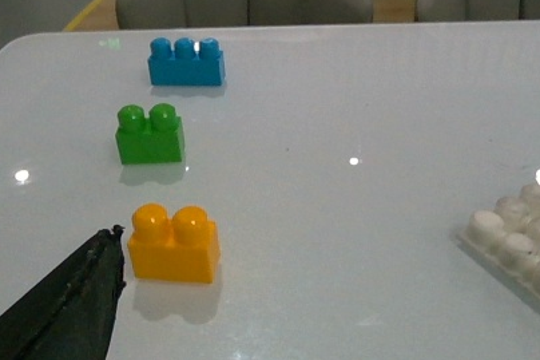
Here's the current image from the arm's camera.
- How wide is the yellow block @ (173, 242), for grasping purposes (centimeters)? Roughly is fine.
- 7 centimeters.
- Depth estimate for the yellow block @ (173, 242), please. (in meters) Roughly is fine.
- 0.40 meters.
